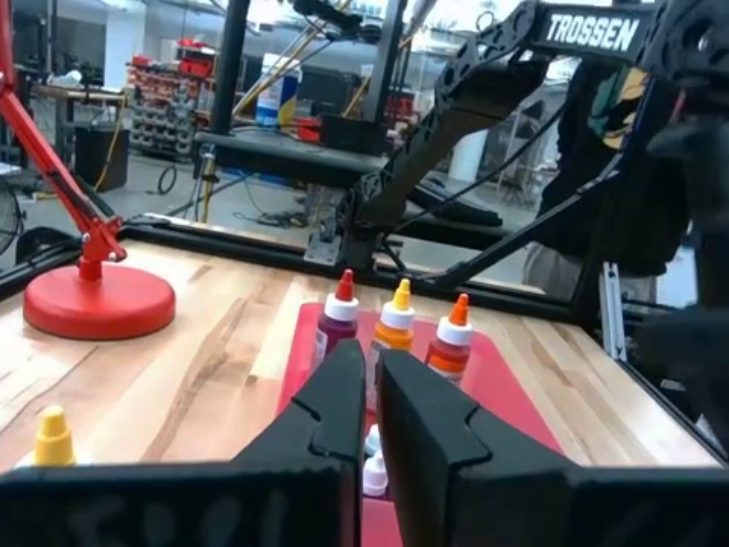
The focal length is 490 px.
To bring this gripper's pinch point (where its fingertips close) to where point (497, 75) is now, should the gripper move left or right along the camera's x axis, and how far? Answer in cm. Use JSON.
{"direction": "right", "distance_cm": 13.1}

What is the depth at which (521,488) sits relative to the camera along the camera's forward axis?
0.046 m

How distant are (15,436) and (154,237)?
512 mm

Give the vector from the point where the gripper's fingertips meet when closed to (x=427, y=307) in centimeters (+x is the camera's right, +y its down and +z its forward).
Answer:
(9.8, 3.5, 69.7)

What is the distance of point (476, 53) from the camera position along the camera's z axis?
1.680 feet

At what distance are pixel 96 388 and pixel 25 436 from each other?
7.5cm

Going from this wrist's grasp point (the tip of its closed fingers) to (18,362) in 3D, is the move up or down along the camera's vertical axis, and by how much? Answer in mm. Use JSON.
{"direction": "down", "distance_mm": 59}

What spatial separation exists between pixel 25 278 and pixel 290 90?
4.160 ft

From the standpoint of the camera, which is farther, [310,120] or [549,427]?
[310,120]

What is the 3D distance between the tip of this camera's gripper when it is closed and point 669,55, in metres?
0.303

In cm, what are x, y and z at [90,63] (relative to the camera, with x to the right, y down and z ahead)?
(-235.9, -181.1, 405.8)

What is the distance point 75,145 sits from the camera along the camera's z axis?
3.571m

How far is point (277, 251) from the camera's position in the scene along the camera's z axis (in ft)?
2.788

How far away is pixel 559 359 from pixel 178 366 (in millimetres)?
511

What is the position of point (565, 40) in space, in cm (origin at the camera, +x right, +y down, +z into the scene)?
(17.4, -20.2, 43.9)

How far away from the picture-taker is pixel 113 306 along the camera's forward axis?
494 millimetres

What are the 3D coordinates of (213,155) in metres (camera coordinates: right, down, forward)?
(-0.378, -0.293, 1.203)

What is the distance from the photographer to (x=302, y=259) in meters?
0.829

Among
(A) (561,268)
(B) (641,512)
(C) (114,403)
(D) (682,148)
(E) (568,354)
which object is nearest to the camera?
(B) (641,512)

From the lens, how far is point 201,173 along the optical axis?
125.6 centimetres

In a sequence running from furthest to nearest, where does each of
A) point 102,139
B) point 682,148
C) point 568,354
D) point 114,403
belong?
point 102,139 → point 568,354 → point 114,403 → point 682,148

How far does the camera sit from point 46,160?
501 mm

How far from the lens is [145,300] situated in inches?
20.53

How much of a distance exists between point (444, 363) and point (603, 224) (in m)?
0.523

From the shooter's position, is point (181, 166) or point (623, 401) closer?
point (623, 401)

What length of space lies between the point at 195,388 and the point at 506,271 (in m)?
0.735
